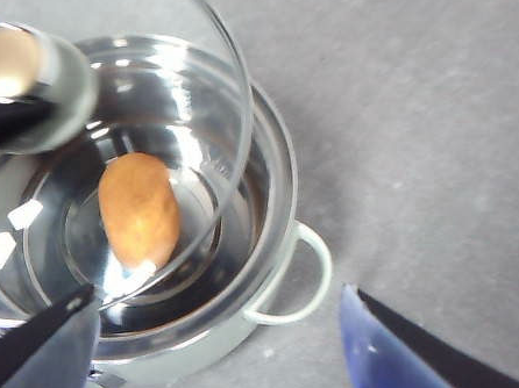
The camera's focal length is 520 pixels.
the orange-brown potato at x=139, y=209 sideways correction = left 5.6 centimeters
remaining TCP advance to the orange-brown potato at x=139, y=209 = 22.2 centimeters
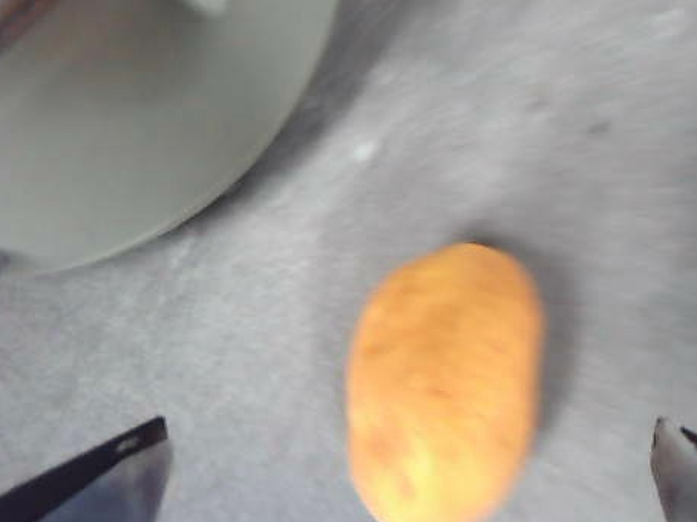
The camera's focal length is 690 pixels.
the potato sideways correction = right 0.9 centimeters
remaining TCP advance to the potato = 6.4 centimeters
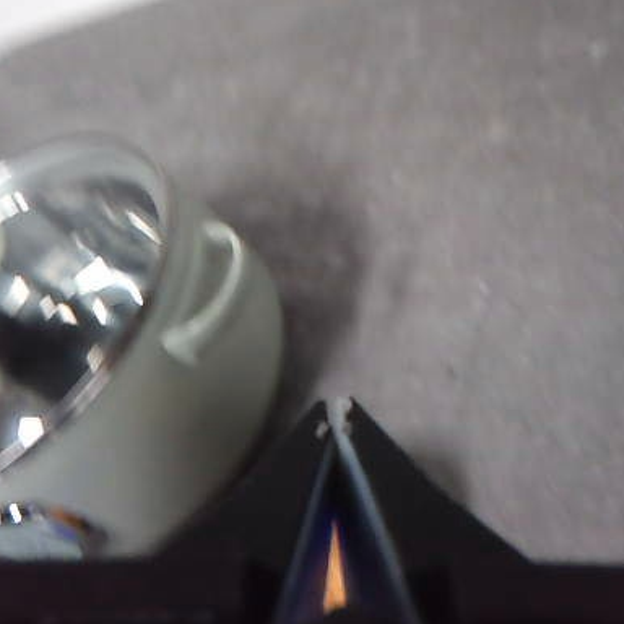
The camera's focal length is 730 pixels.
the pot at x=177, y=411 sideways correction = left 7.8 centimeters
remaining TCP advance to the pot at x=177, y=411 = 20.2 centimeters
